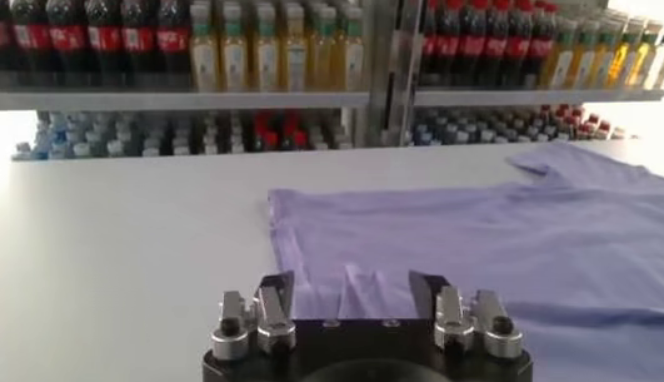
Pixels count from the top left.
Ranking the surface at (155, 271) and the surface at (260, 145) by depth, the farther comes out as the surface at (260, 145).
The surface at (156, 138) appears at a camera distance of 1073mm.
The surface at (155, 271) and the surface at (580, 316) are 326mm apart.
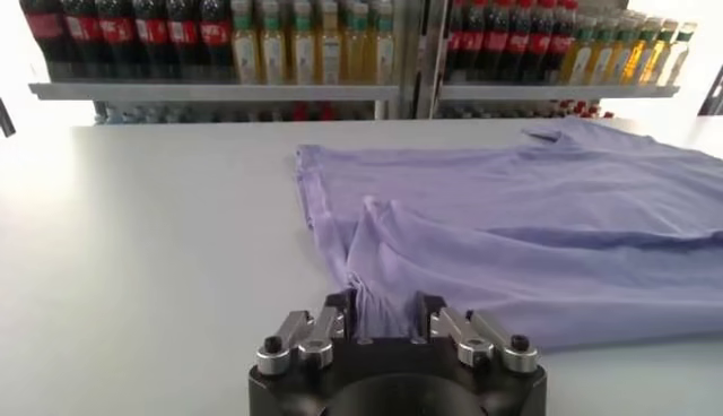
Ranking the surface at (339, 87) and the surface at (306, 172) by depth, the farther comes out as the surface at (339, 87).
The surface at (301, 78) appears at a camera distance of 971mm.
The surface at (25, 193) and the surface at (699, 308) are 523mm apart.
